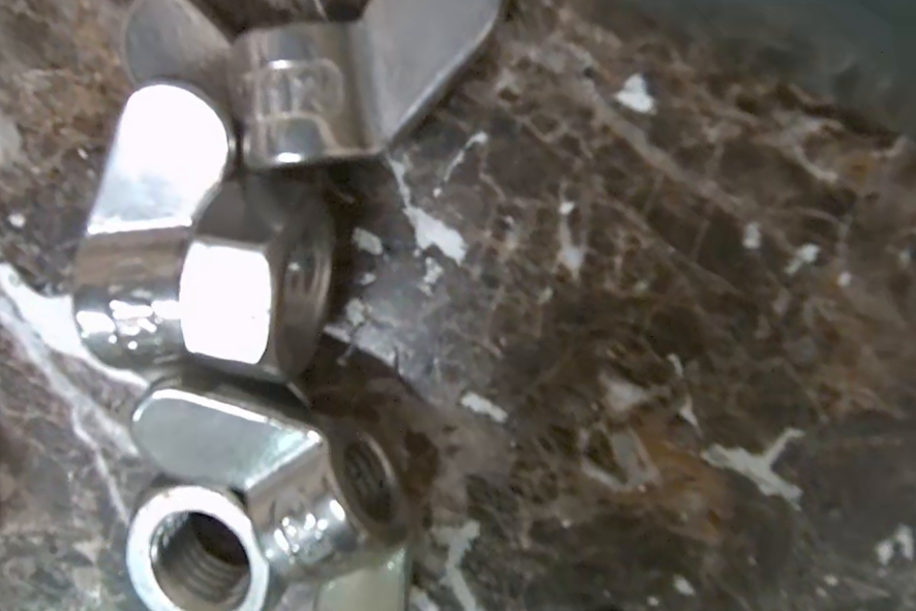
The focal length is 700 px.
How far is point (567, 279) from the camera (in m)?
0.103
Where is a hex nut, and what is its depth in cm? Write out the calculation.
Pixel: (258, 253)
Endpoints: (241, 373), (270, 177)
Apparent size = sqrt((270 - 241)**2 + (373 - 177)**2) = 198 px
Actual size ~ 2.4 cm
Distance from the camera = focal length * actual size / apparent size = 700 * 2.4 / 198 = 8.5 cm
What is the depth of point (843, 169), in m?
0.095
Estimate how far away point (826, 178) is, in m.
0.096
